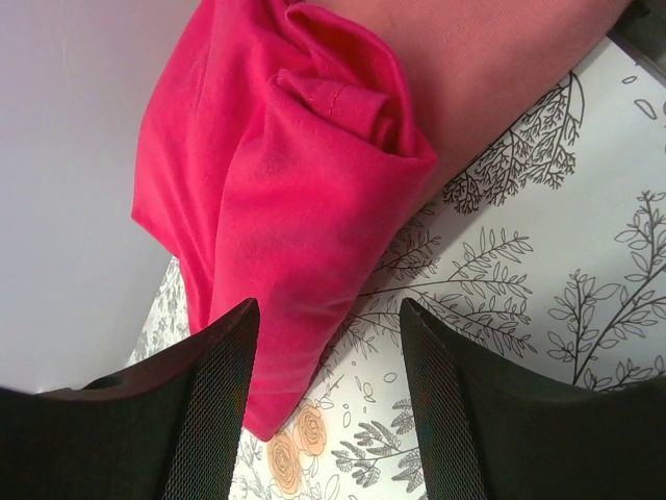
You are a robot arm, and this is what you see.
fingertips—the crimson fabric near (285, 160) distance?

Approximately 0.05 meters.

